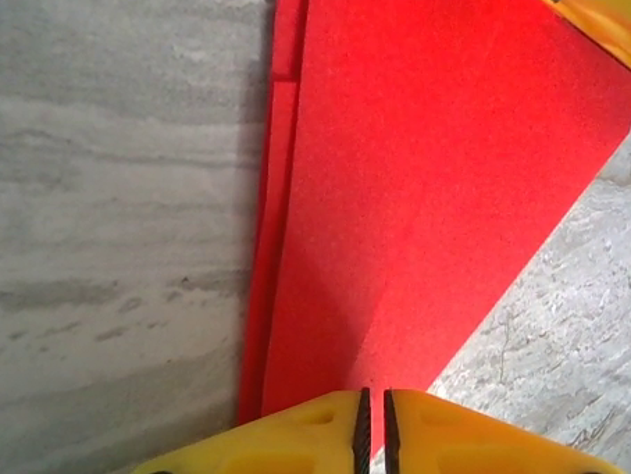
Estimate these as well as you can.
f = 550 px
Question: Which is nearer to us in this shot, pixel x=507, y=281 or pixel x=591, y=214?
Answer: Pixel x=507, y=281

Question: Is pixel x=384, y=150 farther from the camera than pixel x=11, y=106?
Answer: Yes

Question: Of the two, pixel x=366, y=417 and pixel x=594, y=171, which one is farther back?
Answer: Pixel x=594, y=171

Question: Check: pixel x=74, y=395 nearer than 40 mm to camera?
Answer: No

